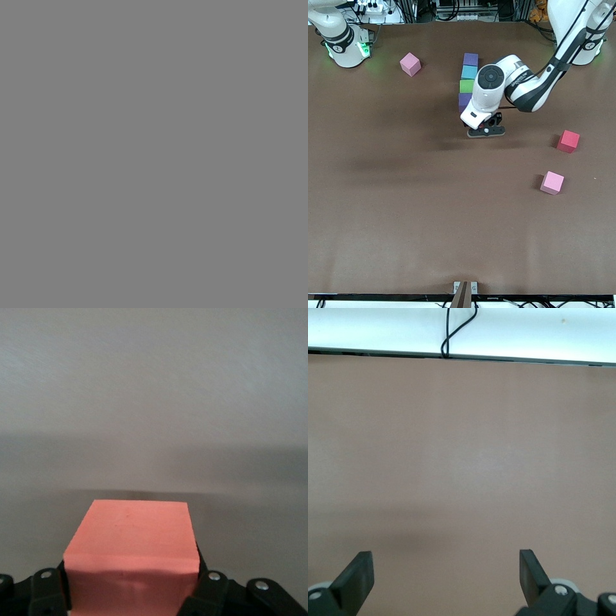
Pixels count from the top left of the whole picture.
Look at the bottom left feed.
Q: camera to the orange block at (131,555) distance pls
(in cm) A rough figure will do.
A: 11 centimeters
Q: Find the distance between the spot at pixel (228,431) and the camera. (in cm) A rough figure will do.
A: 21 centimeters
Q: Along the viewing direction, how far away is the spot at pixel (139,465)? (in cm) A rough figure will do.
A: 21 centimeters
Q: From this vantage point, how far off is the spot at pixel (104,427)? (in cm) A rough figure will do.
A: 21 centimeters
Q: what is distance of the spot at pixel (107,497) to the camera
(in cm) A rough figure will do.
A: 22 centimeters
